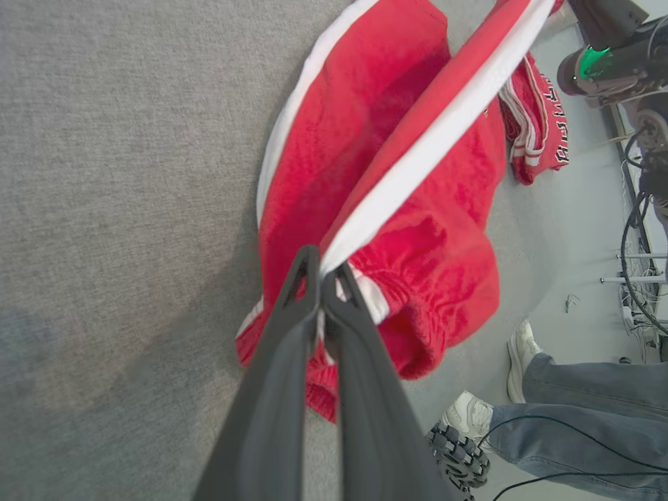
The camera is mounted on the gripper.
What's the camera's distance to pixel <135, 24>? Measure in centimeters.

Roughly 13 centimeters

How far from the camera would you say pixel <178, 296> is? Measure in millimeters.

Roughly 131 millimeters

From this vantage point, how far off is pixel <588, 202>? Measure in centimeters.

Roughly 180 centimeters

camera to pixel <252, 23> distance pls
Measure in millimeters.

Roughly 168 millimeters

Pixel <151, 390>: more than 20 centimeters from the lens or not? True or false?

False

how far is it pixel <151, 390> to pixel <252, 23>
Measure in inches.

Roughly 7 inches

